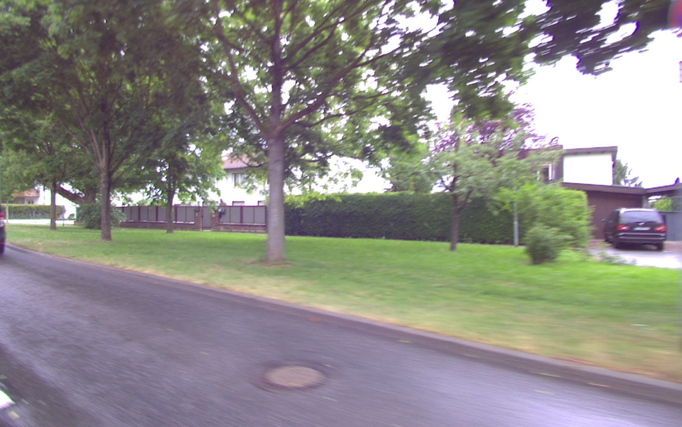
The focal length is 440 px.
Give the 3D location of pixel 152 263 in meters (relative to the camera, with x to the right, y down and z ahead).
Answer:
(-4.28, 1.10, 9.86)

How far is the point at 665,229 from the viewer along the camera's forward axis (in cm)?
1889

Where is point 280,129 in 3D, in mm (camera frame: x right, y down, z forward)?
(-1388, -1873, 10054)

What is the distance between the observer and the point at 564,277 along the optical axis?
9421 mm

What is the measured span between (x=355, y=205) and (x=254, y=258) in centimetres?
1495

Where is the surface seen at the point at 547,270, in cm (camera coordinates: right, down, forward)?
(468, 125, 1050)

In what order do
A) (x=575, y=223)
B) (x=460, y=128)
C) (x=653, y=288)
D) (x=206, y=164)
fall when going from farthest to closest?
(x=206, y=164) → (x=460, y=128) → (x=575, y=223) → (x=653, y=288)

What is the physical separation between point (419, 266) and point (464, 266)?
1.14 meters

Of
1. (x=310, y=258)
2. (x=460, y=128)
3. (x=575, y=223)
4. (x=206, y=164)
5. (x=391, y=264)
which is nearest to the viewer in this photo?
(x=391, y=264)

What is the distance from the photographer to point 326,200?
86.9 ft

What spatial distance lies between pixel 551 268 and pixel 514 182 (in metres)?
5.41

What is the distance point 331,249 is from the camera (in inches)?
603

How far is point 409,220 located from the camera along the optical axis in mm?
23934

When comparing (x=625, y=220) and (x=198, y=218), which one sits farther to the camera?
(x=198, y=218)

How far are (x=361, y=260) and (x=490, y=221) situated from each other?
12.4m

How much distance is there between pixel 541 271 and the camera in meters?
10.2

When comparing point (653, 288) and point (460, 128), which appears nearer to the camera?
point (653, 288)

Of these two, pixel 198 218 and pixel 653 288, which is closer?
pixel 653 288

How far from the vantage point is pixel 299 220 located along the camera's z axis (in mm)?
27405

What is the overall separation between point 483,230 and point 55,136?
22.1 metres

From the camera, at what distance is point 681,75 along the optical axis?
4.12 metres

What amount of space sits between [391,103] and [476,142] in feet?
21.2

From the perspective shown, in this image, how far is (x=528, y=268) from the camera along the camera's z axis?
414 inches
